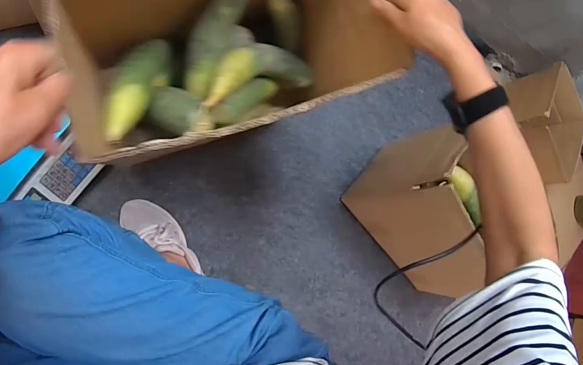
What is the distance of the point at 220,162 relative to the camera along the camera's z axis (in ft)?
2.37

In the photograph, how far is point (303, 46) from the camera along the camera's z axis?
22.86 inches

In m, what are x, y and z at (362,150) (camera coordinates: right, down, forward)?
(0.170, -0.075, 0.857)

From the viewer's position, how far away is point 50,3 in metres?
0.25

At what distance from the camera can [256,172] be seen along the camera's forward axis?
750 mm

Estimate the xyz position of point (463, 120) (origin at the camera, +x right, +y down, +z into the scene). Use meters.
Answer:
(0.167, -0.059, 0.321)

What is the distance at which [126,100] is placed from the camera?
0.42 m

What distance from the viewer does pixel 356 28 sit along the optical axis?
454 mm

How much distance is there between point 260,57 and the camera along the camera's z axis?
50.2cm

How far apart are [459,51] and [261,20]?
12.77 inches

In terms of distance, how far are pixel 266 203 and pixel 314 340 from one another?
37.0cm

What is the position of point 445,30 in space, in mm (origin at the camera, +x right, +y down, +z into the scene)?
(156, -148, 317)

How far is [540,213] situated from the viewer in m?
0.27

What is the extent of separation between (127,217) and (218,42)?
1.246 feet

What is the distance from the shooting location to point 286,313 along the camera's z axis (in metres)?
0.42
